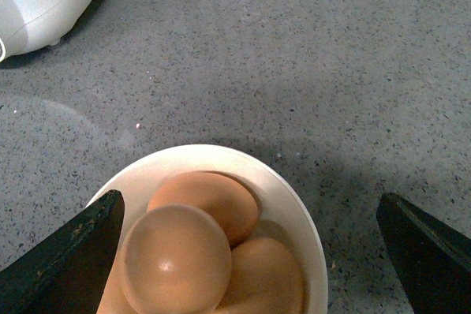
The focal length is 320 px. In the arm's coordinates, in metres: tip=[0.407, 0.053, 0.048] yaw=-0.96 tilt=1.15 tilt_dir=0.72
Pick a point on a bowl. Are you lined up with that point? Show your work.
Bowl: pixel (285, 221)
Where the gripper would land if it went straight down: (262, 244)
Offset right in the picture ≈ 0.012 m
Offset up in the picture ≈ 0.010 m
Picture right, in the arm's axes = (cos(yaw), sin(yaw)) = (cos(-0.96), sin(-0.96)) = (0.574, -0.819)
Picture up, in the arm's axes = (-sin(yaw), cos(yaw)) = (0.819, 0.574)
Move = offset right × picture right + offset up × picture up = 0.012 × (0.574, -0.819) + 0.010 × (0.819, 0.574) = (0.015, -0.004) m
Goal = tip + move = (0.407, 0.053) + (0.015, -0.004) = (0.422, 0.049) m
Length of the move = √(0.015² + (-0.004)²) = 0.016 m
Lined up (within 0.02 m)? 0.016 < 0.02, so yes
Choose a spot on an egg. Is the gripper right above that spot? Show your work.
Egg: pixel (214, 192)
Where the gripper would land if it went straight down: (262, 244)
Offset right in the picture ≈ -0.021 m
Offset up in the picture ≈ 0.024 m
Picture right, in the arm's axes = (cos(yaw), sin(yaw)) = (cos(-0.96), sin(-0.96)) = (0.574, -0.819)
Picture up, in the arm's axes = (-sin(yaw), cos(yaw)) = (0.819, 0.574)
Move = offset right × picture right + offset up × picture up = -0.021 × (0.574, -0.819) + 0.024 × (0.819, 0.574) = (0.008, 0.031) m
Goal = tip + move = (0.407, 0.053) + (0.008, 0.031) = (0.415, 0.084) m
Length of the move = √(0.008² + 0.031²) = 0.032 m
Lined up (within 0.02 m)? 0.032 ≥ 0.02, so no
